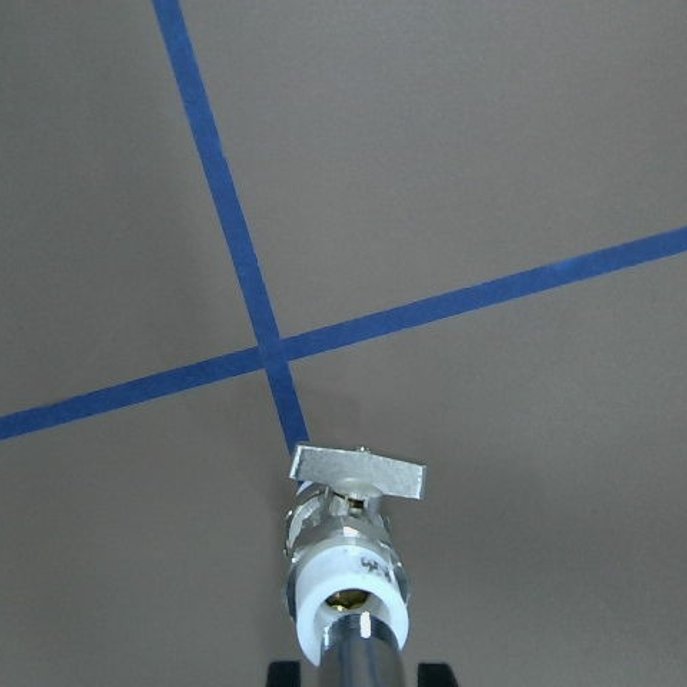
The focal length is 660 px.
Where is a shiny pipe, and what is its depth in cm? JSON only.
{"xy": [357, 656], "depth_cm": 16.5}
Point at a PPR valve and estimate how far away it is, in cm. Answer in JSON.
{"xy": [345, 567], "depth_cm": 20.0}
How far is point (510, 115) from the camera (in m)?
0.266
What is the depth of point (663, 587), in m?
0.294
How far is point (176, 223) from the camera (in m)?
0.271
